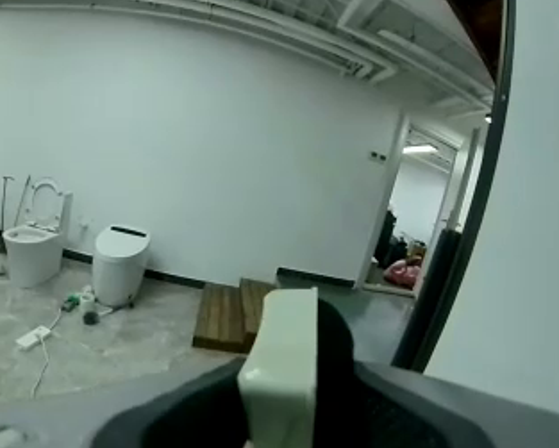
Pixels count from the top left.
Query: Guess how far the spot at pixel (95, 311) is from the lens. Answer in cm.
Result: 164.9 centimeters
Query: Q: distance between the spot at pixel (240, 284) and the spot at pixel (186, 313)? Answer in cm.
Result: 64.6 centimeters
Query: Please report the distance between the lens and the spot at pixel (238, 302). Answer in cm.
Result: 236.3 centimeters
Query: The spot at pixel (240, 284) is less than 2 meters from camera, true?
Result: no
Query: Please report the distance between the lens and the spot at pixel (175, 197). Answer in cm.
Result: 244.5 centimeters
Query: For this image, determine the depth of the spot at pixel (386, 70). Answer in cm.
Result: 219.7 centimeters
